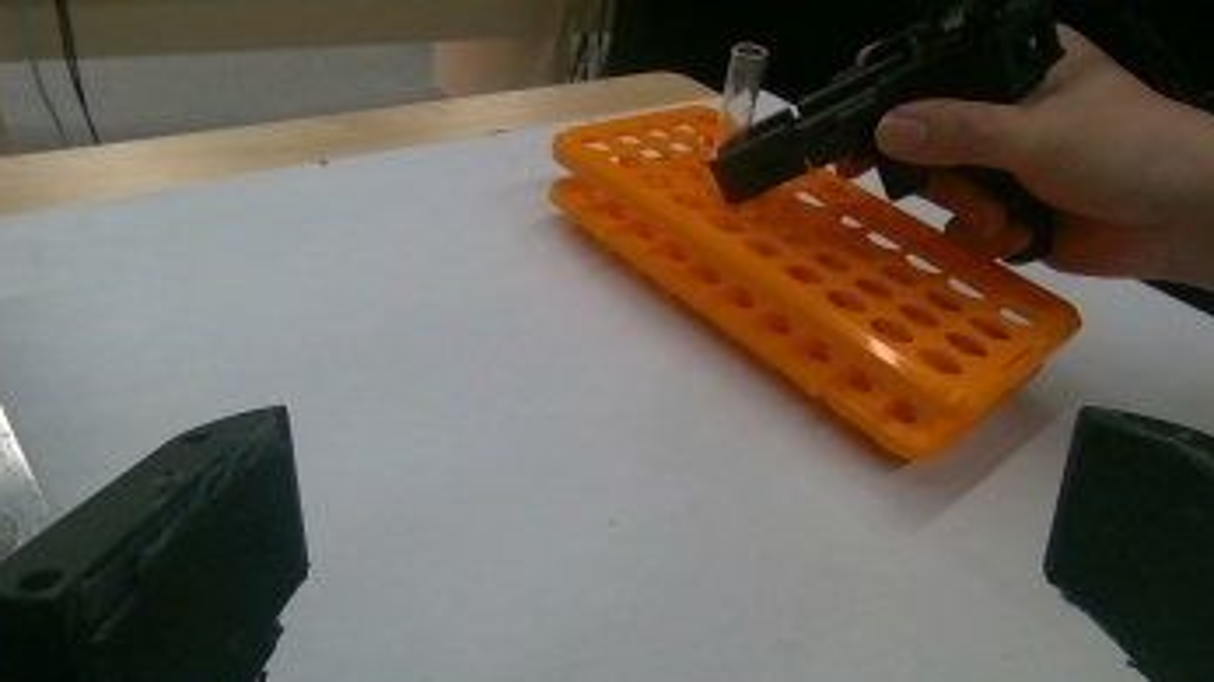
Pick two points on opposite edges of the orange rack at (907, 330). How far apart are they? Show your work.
Real span: about 24.3 cm
Edges: (562, 134), (1006, 393)
Apparent span = sqrt((1006 - 562)^2 + (393 - 134)^2) = 514 px
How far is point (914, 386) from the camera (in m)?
0.28
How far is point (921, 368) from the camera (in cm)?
28.5
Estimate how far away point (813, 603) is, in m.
0.26
